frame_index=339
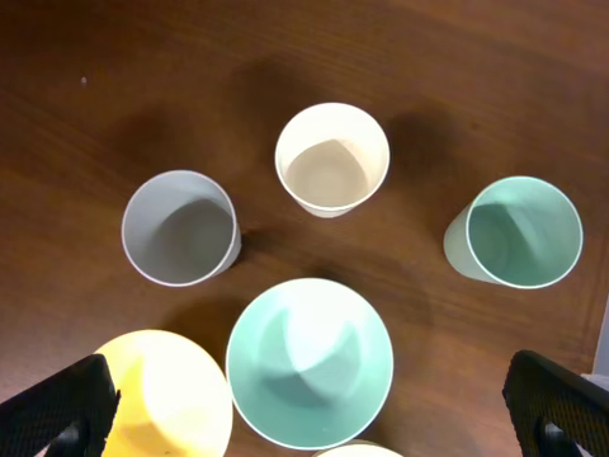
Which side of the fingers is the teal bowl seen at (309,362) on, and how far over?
left 0.003 m
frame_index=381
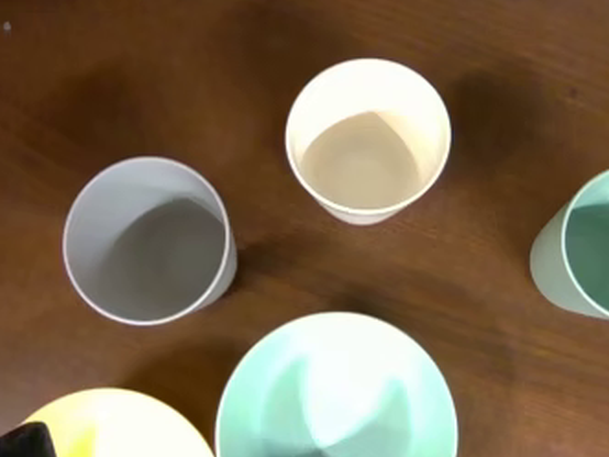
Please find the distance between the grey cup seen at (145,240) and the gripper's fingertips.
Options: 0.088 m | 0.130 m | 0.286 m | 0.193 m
0.286 m
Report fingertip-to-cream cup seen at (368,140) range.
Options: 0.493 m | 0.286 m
0.286 m
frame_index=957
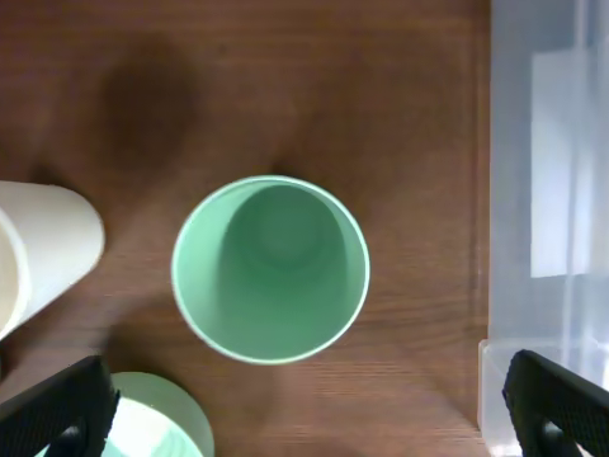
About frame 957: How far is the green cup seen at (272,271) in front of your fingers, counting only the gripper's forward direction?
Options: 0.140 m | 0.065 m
0.140 m
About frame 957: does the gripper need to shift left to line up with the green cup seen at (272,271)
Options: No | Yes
Yes
